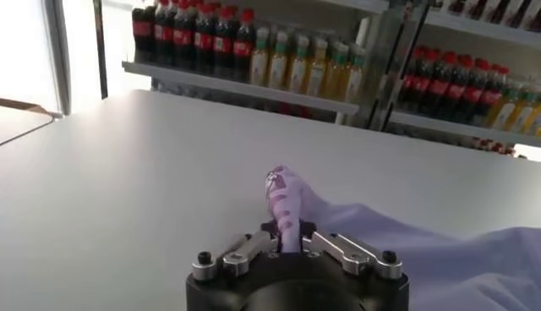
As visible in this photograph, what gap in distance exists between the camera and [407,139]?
1.834 feet

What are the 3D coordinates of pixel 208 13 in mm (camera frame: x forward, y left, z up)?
(977, 220, 518)

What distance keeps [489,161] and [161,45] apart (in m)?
1.020

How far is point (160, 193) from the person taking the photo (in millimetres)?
271

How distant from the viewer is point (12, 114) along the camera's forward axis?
0.347m

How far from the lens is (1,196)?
22.7 centimetres

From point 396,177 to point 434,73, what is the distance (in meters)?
0.851

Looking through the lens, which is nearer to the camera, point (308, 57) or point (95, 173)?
point (95, 173)

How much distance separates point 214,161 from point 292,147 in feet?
0.430

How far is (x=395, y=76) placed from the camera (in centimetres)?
91.3

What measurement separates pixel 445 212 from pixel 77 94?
79.62 inches

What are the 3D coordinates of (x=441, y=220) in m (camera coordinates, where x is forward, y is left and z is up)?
(0.322, -0.199, -0.071)

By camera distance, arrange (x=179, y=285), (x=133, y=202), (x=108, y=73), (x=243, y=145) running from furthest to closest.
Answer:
(x=108, y=73), (x=243, y=145), (x=133, y=202), (x=179, y=285)

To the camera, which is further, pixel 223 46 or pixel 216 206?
pixel 223 46

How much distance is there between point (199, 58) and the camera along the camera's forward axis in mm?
1010

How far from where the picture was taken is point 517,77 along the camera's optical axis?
1.200 m

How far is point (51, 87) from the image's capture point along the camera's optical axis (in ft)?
5.555
